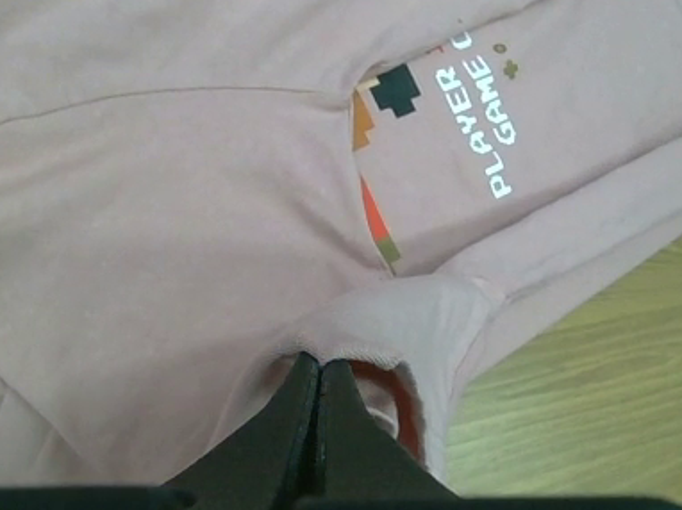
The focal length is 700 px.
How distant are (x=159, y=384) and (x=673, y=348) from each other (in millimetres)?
318

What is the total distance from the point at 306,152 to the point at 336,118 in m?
0.026

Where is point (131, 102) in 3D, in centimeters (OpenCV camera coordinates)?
(-9.4, -6.8, 31.6)

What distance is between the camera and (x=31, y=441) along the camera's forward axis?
0.288 m

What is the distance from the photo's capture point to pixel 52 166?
29.6 cm

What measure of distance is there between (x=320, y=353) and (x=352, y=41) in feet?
0.861

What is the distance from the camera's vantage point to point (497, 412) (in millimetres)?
380

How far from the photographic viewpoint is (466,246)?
0.381 m

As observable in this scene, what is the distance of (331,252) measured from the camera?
13.75 inches

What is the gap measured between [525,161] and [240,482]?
0.356m

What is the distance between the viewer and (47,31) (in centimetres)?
30.3

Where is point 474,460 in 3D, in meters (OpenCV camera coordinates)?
(0.072, 0.111, 0.371)

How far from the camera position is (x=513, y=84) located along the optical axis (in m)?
0.410

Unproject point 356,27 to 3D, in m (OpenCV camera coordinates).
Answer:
(0.008, -0.119, 0.369)

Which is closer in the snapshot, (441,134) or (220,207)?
(220,207)

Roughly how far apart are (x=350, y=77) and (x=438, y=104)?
0.182 ft

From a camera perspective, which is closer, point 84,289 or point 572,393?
point 84,289

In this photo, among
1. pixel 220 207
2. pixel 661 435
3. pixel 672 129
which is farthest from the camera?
pixel 672 129

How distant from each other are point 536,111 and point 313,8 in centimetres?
14.6

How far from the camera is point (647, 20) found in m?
0.458

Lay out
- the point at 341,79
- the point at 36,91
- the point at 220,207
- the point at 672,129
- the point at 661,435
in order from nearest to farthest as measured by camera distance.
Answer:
the point at 36,91 → the point at 220,207 → the point at 341,79 → the point at 661,435 → the point at 672,129

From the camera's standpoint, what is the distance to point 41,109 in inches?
11.68
